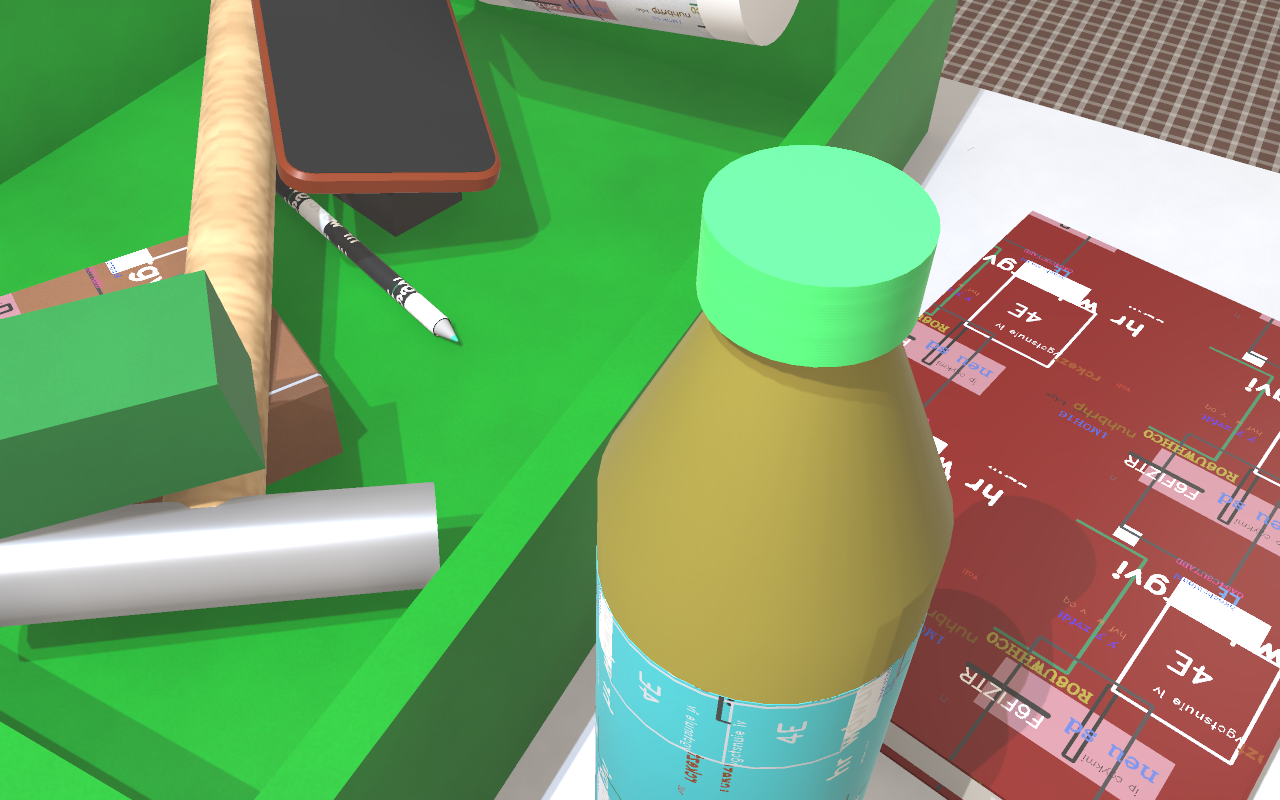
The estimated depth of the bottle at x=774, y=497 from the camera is 16.1 cm.
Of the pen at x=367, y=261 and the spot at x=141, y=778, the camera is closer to the spot at x=141, y=778.
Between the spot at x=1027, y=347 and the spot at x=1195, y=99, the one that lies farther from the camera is the spot at x=1195, y=99.
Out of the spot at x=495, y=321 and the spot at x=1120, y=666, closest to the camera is the spot at x=1120, y=666.
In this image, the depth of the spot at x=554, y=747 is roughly 29.1 cm.
